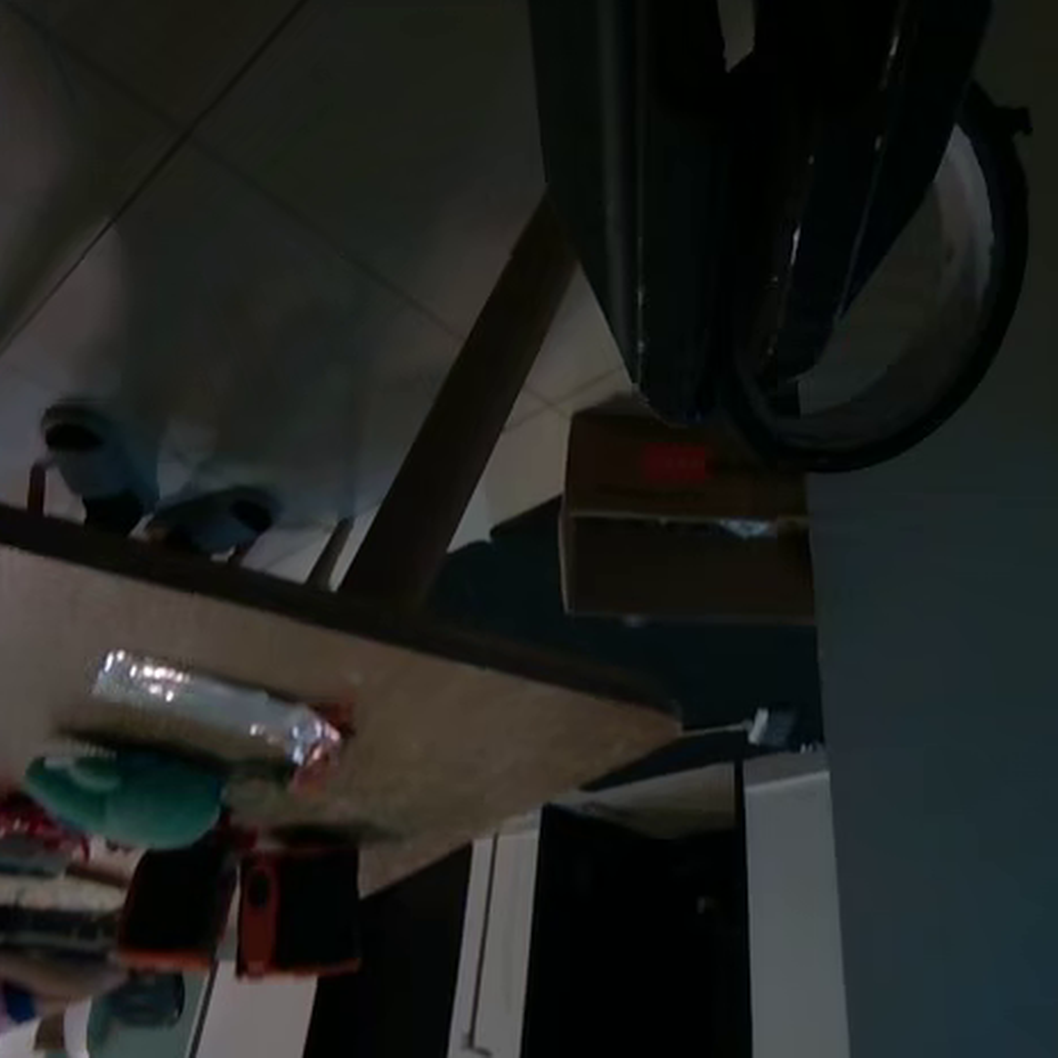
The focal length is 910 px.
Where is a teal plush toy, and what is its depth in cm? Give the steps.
Location: (153, 801)
Opposite edges: (117, 842), (127, 753)
Apparent size = √((127 - 117)² + (842 - 753)²) = 90 px
Real size ≈ 4.7 cm
Distance = focal length × real size / apparent size = 910 × 4.7 / 90 = 47.5 cm
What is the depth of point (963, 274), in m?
0.095
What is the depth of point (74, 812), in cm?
47.9
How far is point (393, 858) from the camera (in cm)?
71.8
